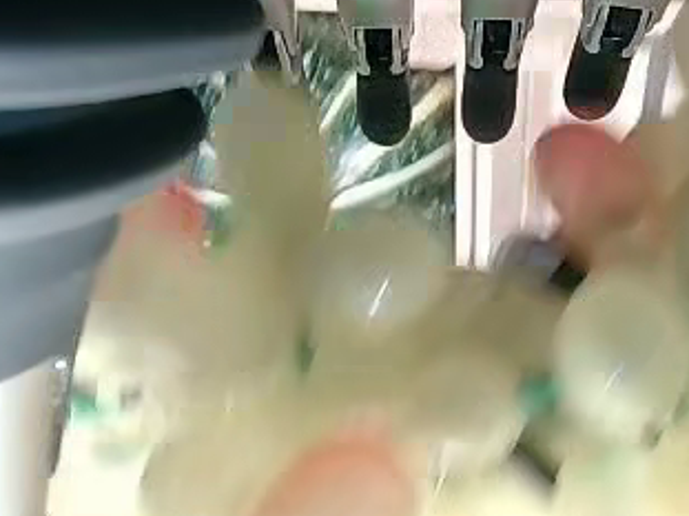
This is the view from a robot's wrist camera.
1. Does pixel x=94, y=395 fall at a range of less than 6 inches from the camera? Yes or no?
Yes.
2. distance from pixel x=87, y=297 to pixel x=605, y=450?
About 3.1 inches.
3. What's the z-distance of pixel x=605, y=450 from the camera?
About 4.2 inches.
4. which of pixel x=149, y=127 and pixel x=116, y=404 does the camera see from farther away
Pixel x=116, y=404.
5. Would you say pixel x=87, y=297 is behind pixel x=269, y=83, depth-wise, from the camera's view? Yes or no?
No.
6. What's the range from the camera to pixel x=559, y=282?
About 4.6 inches.
